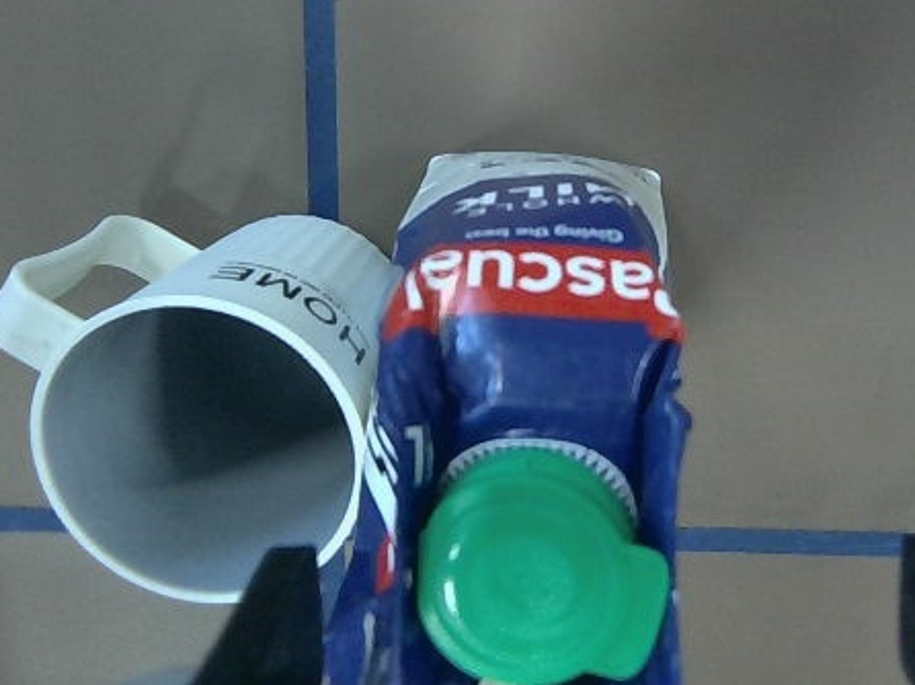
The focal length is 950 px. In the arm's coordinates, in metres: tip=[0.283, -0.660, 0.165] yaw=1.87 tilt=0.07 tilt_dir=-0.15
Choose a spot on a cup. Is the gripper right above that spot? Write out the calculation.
Cup: pixel (197, 427)
Spot straight below the gripper: (603, 560)
Offset right in the picture ~ -0.119 m
Offset up in the picture ~ -0.027 m, after correcting for the viewing angle (in raw pixels, the point is above the landing spot)
Picture right, in the arm's axes = (cos(yaw), sin(yaw)) = (cos(1.87), sin(1.87)) = (-0.295, 0.956)
Picture up, in the arm's axes = (-sin(yaw), cos(yaw)) = (-0.956, -0.295)
Move = offset right * picture right + offset up * picture up = -0.119 * (-0.295, 0.956) + (-0.027) * (-0.956, -0.295) = (0.061, -0.106) m
Target = tip + move = (0.283, -0.660) + (0.061, -0.106) = (0.344, -0.766) m
Length of the move = sqrt(0.061**2 + (-0.106)**2) = 0.122 m
Lined up (within 0.02 m)? 0.122 >= 0.02, so no
